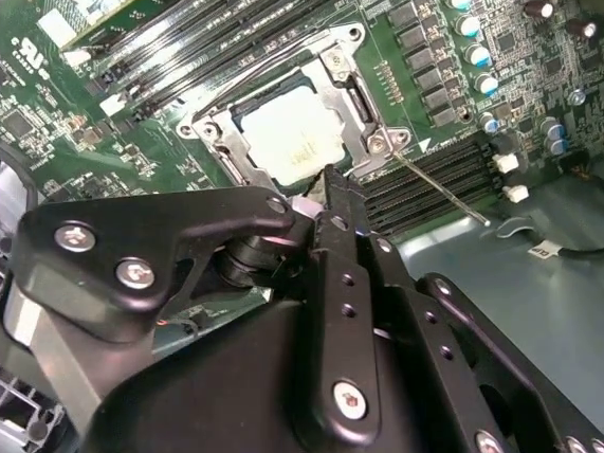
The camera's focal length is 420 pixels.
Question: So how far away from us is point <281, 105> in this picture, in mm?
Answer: It's 195 millimeters away.

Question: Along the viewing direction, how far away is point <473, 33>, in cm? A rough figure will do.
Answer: 18 centimeters from the camera.

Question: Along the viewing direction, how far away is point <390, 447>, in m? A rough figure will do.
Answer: 0.07 meters, roughly.

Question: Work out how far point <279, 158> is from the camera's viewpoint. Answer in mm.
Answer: 211 millimeters, roughly.

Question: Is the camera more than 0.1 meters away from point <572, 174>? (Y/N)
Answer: Y

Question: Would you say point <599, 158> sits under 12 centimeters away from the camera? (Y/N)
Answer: N

